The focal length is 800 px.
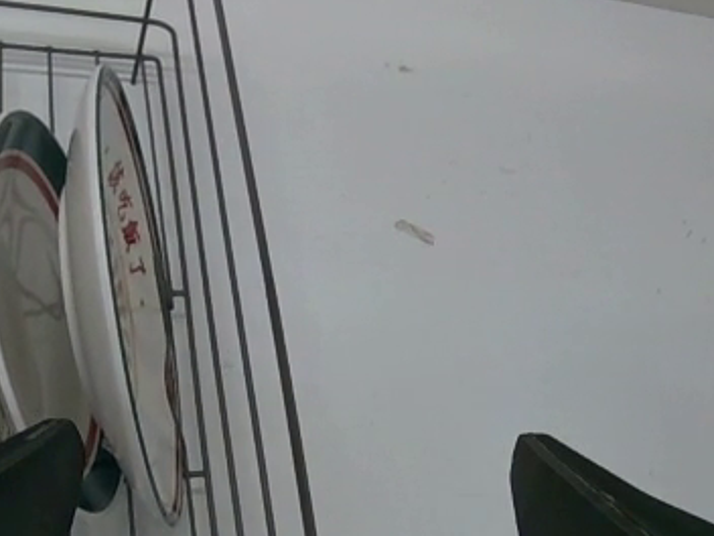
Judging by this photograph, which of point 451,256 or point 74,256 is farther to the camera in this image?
point 451,256

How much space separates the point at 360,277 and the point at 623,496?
17.07 inches

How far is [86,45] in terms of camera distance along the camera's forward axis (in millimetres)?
568

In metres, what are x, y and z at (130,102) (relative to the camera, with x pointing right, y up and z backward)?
(-0.155, 0.113, -0.554)

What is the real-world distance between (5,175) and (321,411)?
0.24 meters

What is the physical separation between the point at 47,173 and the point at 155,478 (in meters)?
0.14

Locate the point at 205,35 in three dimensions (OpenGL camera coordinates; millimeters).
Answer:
(-114, 174, -616)

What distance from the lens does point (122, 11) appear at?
60.1 cm

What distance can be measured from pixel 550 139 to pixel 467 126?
78 mm

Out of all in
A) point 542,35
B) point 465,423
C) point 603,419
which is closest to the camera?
point 465,423

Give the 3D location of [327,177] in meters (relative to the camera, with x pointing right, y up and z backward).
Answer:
(-0.021, 0.063, -0.576)

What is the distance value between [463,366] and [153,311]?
0.21 meters

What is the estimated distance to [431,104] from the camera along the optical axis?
65.9 centimetres

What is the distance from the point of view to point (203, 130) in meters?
0.56

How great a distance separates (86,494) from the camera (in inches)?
12.24

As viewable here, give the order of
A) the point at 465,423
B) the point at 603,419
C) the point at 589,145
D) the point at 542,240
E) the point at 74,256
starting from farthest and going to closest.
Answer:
1. the point at 589,145
2. the point at 542,240
3. the point at 603,419
4. the point at 465,423
5. the point at 74,256

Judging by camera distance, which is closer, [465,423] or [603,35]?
[465,423]

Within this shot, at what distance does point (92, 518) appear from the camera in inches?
15.28

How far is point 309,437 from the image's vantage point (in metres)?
0.46

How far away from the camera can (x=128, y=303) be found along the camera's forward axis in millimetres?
387

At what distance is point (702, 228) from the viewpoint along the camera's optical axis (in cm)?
68.8

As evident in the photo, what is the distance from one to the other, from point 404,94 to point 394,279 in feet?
0.60

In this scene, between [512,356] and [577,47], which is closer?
[512,356]
